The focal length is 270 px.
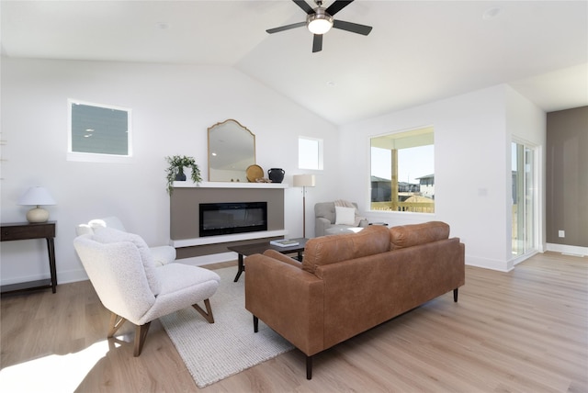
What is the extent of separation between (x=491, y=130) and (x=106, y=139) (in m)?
5.73

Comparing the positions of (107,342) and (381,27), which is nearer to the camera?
(107,342)

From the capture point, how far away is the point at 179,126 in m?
4.46

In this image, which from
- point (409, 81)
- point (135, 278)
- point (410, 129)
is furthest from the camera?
point (410, 129)

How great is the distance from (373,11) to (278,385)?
374cm

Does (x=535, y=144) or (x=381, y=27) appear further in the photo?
(x=535, y=144)

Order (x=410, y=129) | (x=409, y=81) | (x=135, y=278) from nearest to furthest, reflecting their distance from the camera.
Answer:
1. (x=135, y=278)
2. (x=409, y=81)
3. (x=410, y=129)

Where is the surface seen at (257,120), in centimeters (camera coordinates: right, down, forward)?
(-71, -147, 532)

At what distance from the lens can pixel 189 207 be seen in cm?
435

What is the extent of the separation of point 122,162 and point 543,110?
7.58m

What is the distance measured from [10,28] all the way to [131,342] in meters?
3.20

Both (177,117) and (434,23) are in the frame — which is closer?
(434,23)

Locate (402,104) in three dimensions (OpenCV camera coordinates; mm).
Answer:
(2038, -1729, 5125)

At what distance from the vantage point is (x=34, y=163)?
11.3 feet

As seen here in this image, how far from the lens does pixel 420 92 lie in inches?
182

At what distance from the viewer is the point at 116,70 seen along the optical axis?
394cm

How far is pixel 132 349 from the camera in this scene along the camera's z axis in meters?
2.07

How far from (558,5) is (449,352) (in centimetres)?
344

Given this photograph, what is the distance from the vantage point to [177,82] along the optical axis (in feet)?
14.6

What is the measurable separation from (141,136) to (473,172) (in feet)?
17.1

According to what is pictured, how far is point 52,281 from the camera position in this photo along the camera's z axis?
3.26m

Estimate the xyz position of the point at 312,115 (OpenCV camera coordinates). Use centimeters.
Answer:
(43, -184, 619)

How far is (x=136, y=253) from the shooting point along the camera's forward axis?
183 centimetres
